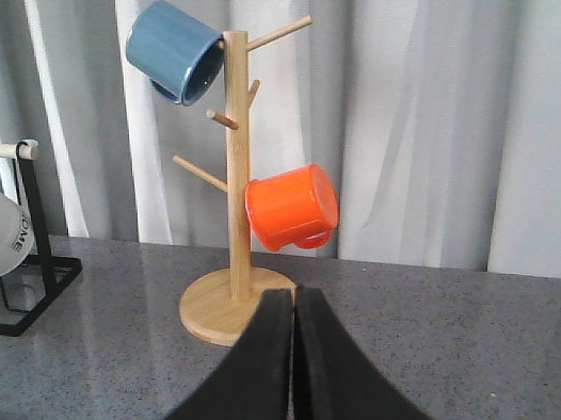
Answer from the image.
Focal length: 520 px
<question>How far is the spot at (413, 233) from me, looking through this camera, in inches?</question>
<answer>approx. 25.2 in</answer>
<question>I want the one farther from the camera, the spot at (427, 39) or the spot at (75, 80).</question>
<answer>the spot at (75, 80)</answer>
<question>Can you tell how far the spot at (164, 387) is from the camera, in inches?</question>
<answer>approx. 18.5 in</answer>
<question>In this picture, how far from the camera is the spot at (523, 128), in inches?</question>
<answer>approx. 22.1 in</answer>
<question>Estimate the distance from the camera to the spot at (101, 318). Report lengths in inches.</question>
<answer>approx. 22.1 in</answer>
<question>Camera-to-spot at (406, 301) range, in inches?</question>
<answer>approx. 23.1 in</answer>
